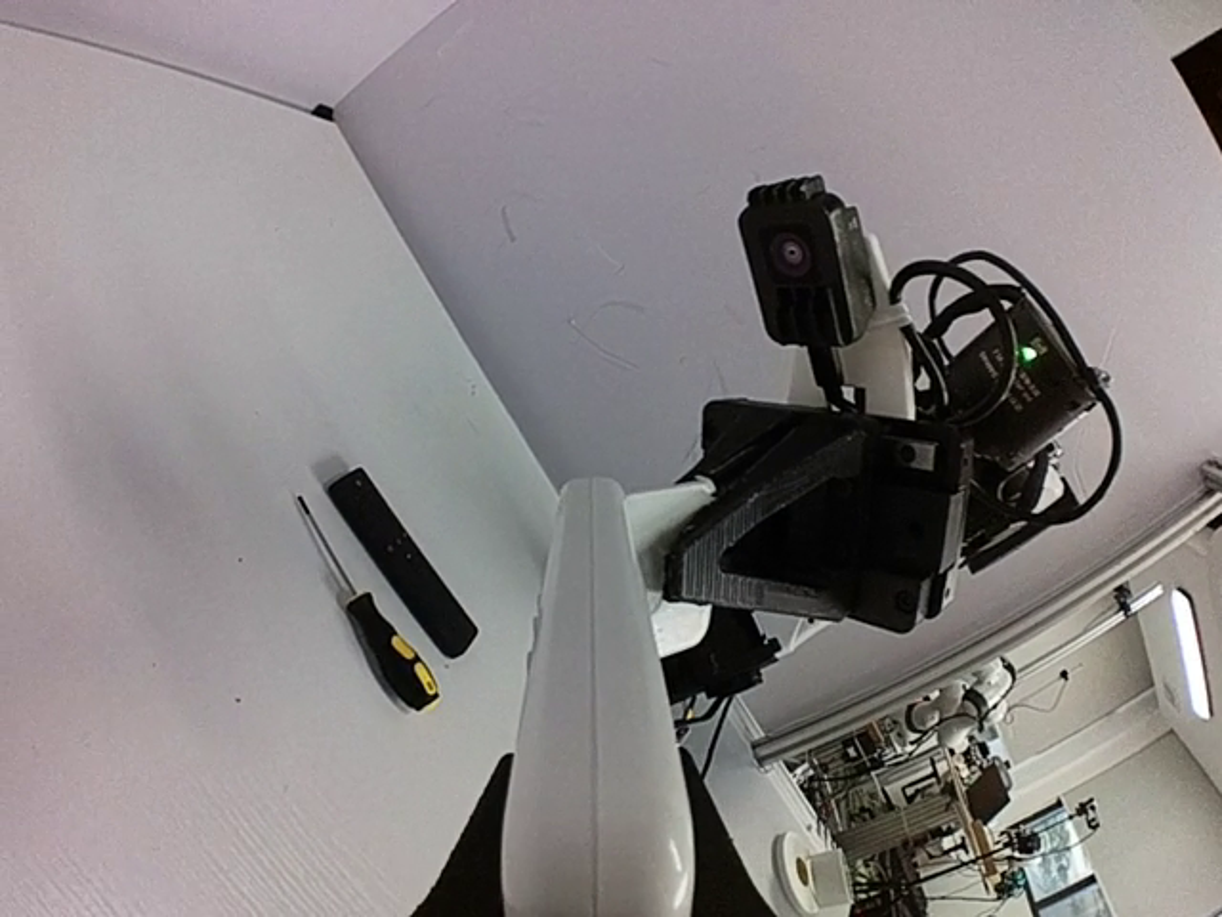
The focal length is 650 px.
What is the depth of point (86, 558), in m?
0.244
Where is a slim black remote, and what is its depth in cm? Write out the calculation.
Position in the image: (358, 501)
Endpoints: (342, 478), (465, 650)
Span in pixels = sqrt((465 - 342)^2 + (650 - 478)^2) = 211 px
Physical span ≈ 15.0 cm
Depth = focal length * physical span / span in pixels = 650 * 15.0 / 211 = 46.2 cm
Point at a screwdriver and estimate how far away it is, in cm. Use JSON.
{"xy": [405, 673], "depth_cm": 37.1}
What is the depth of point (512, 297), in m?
0.763
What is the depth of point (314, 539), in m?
0.392
